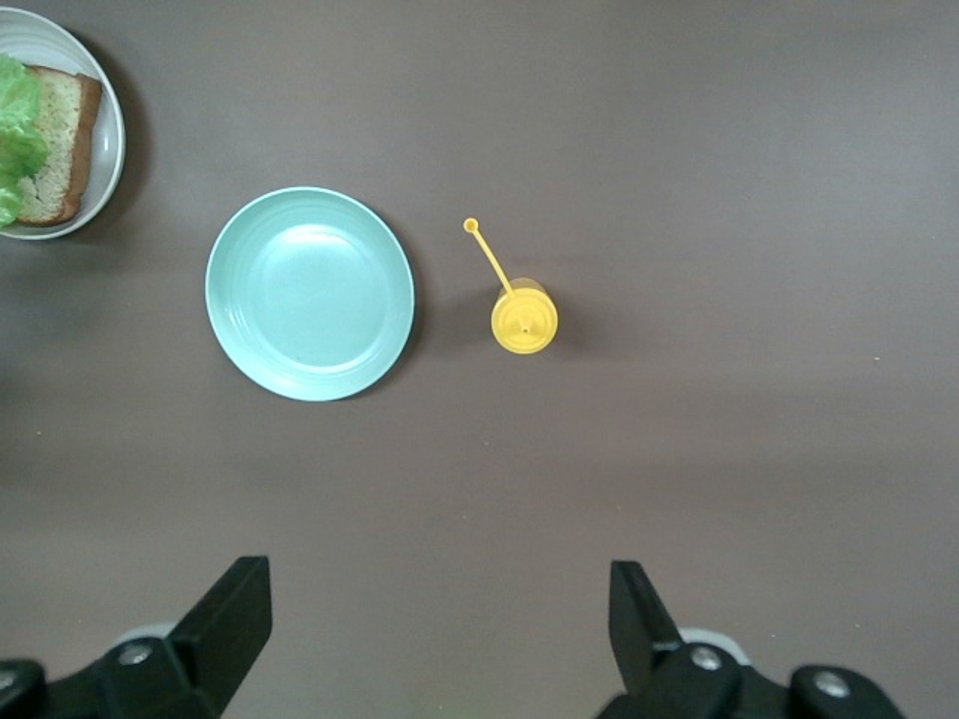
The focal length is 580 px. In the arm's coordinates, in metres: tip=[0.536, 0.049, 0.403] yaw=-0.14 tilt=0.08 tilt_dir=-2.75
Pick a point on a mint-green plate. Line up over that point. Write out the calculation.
Mint-green plate: pixel (310, 298)
Spot straight below the gripper: (496, 358)
Error right in the picture ≈ -0.178 m
Error up in the picture ≈ 0.060 m
Picture right, in the arm's axes = (cos(yaw), sin(yaw)) = (cos(-0.14), sin(-0.14)) = (0.990, -0.140)
Picture up, in the arm's axes = (-sin(yaw), cos(yaw)) = (0.140, 0.990)
Move = error right * picture right + error up * picture up = -0.178 * (0.990, -0.140) + 0.060 * (0.140, 0.990) = (-0.168, 0.084) m
Goal = tip + move = (0.536, 0.049) + (-0.168, 0.084) = (0.368, 0.133) m
Length of the move = sqrt((-0.168)^2 + 0.084^2) = 0.188 m
Lined up before the move (within 0.02 m)? 0.188 >= 0.02, so no
